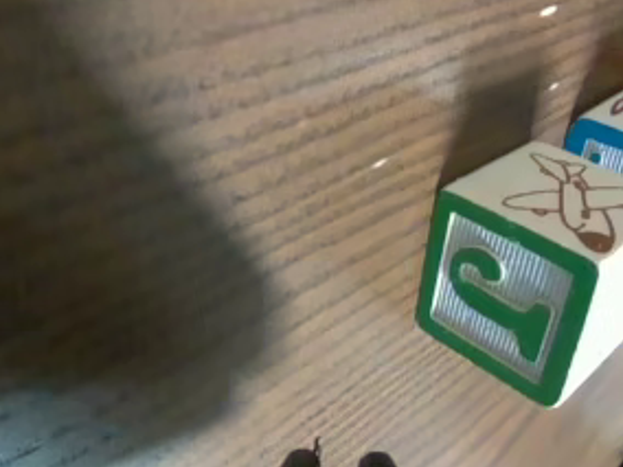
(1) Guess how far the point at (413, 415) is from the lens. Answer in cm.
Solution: 14.9 centimeters
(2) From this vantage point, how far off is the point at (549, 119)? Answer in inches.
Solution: 5.4 inches
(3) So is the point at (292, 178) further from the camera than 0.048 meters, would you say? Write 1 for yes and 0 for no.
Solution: 1
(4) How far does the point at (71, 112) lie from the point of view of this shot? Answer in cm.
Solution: 6.4 centimeters
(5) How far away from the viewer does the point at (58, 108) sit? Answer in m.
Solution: 0.063 meters
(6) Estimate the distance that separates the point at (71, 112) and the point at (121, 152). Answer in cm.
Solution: 0.7 centimeters
